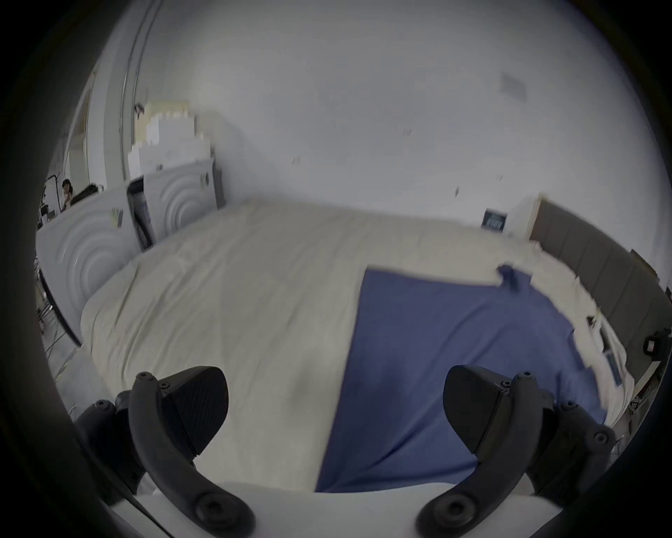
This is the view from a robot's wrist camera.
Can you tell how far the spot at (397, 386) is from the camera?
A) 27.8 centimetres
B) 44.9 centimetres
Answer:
A)
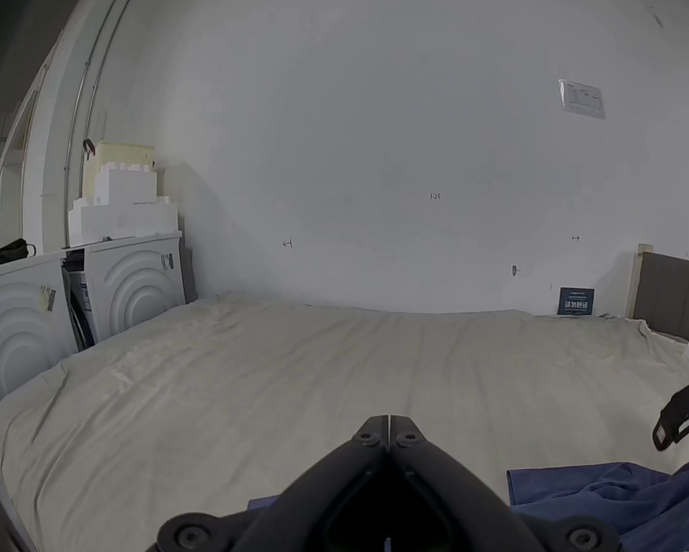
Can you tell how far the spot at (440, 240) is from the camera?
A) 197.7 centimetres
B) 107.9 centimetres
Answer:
B)
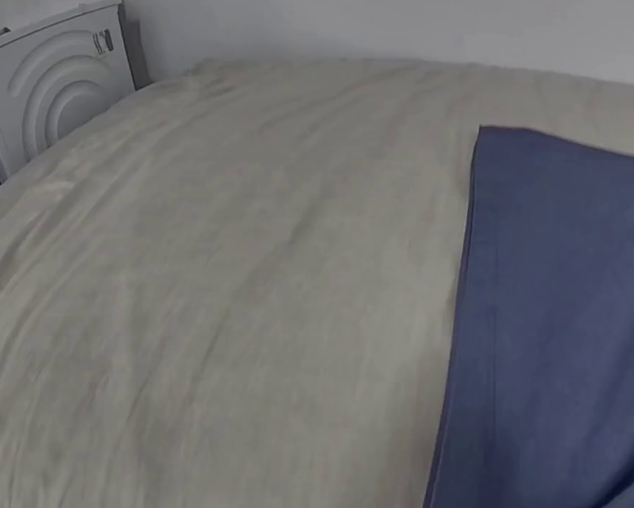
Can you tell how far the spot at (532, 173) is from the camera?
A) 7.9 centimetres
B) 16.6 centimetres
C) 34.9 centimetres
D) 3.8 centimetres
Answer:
C)
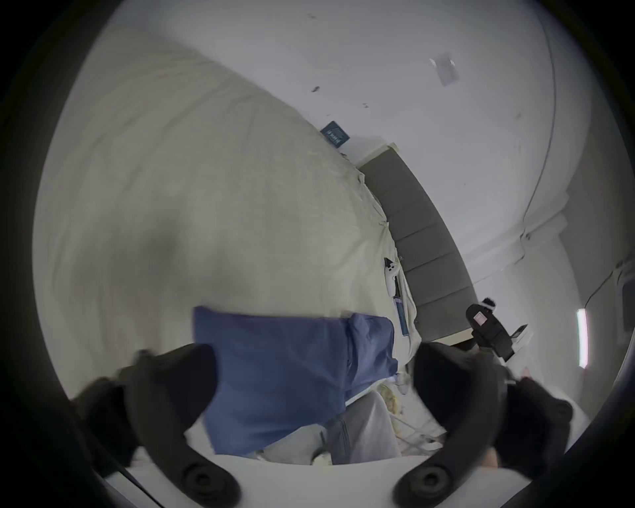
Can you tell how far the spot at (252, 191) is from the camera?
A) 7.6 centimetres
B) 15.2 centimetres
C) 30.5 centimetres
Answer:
C)
